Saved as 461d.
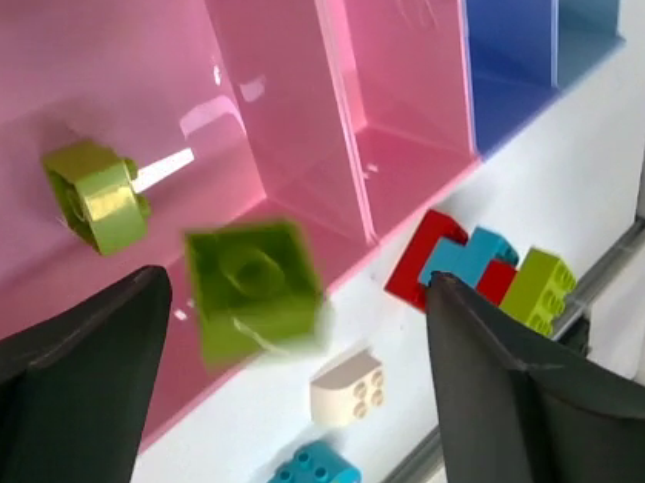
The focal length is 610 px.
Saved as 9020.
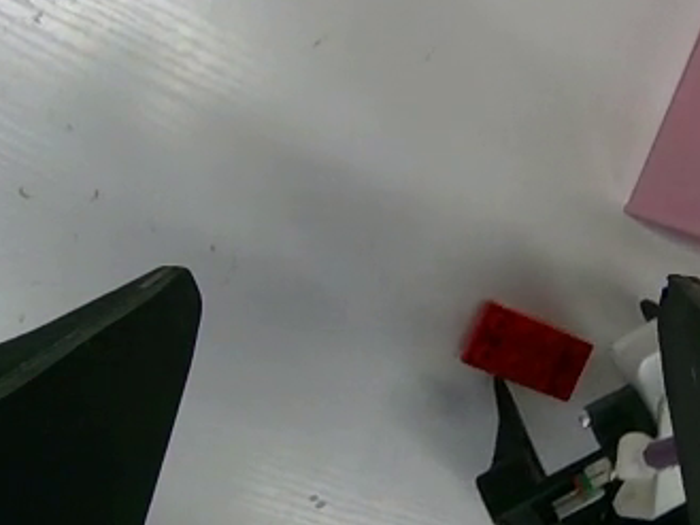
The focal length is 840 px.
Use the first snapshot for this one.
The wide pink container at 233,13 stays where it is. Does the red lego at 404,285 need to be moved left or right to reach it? left
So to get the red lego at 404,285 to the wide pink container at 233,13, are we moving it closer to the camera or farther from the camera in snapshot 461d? closer
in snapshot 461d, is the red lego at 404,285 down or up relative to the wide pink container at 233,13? down
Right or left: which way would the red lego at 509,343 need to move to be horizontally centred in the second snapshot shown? left
